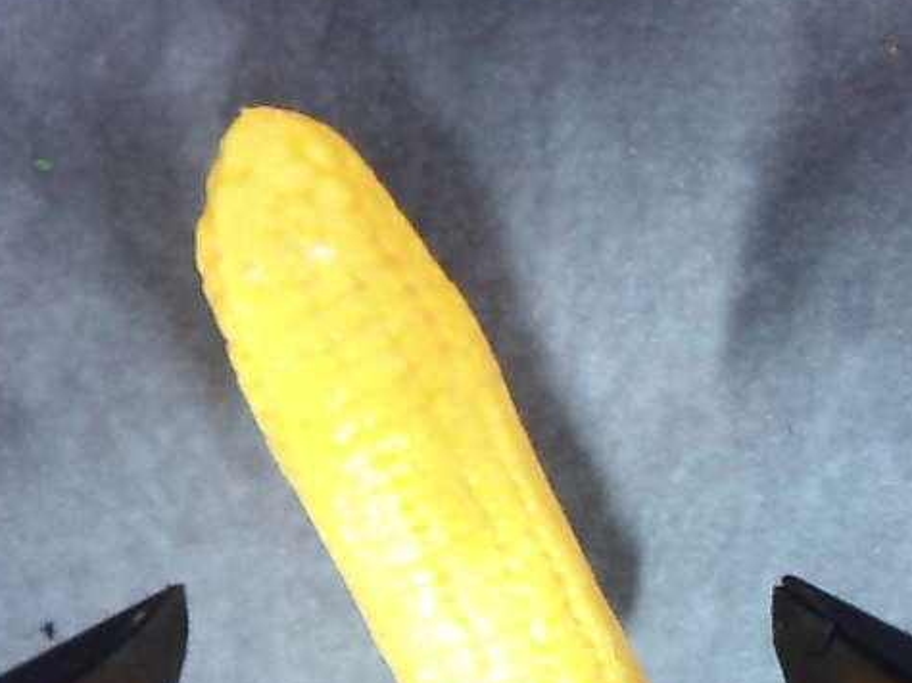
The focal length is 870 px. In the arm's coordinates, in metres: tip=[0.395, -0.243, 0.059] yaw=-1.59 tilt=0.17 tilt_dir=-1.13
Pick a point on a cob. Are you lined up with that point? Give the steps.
Cob: pixel (419, 549)
Where the gripper would land: (478, 599)
Error right in the picture ≈ -0.009 m
Error up in the picture ≈ 0.008 m
Picture right, in the arm's axes = (cos(yaw), sin(yaw)) = (cos(-1.59), sin(-1.59)) = (-0.019, -1.000)
Picture up, in the arm's axes = (-sin(yaw), cos(yaw)) = (1.000, -0.019)
Move = error right * picture right + error up * picture up = -0.009 * (-0.019, -1.000) + 0.008 * (1.000, -0.019) = (0.008, 0.009) m
Goal = tip + move = (0.395, -0.243) + (0.008, 0.009) = (0.403, -0.234) m
Distance to move = sqrt(0.008^2 + 0.009^2) = 0.012 m
Lined up (within 0.02 m)? 0.012 < 0.02, so yes
